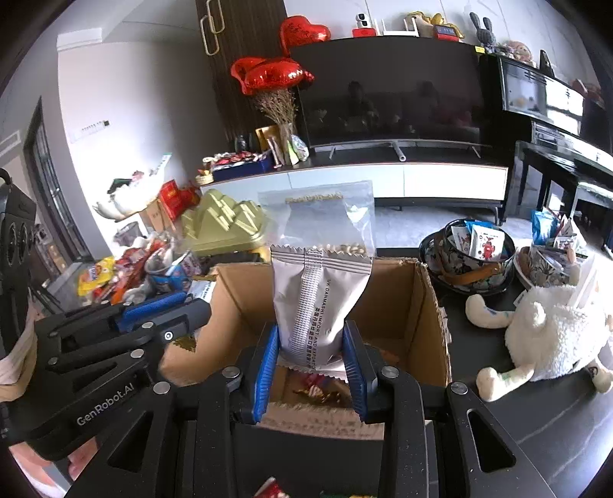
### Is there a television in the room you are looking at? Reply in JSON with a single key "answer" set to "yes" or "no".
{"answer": "yes"}

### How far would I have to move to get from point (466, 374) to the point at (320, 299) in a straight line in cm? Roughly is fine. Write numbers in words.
Twenty-eight centimetres

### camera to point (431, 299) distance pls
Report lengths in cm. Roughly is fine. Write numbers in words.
Eighteen centimetres

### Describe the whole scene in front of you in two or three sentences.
My gripper is holding a pale wrapped packet over an open cardboard box on a dark table. Around the box are colourful packets, a basket of wrapped items and a white plush toy. Behind the table is a living area with a large TV on a low white cabinet, red foil balloons and a black piano.

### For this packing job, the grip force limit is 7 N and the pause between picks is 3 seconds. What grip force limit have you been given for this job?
The grip force limit is 7 N.

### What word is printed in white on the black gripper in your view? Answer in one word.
GENROBOT

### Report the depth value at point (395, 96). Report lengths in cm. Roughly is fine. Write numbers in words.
One hundred nine centimetres

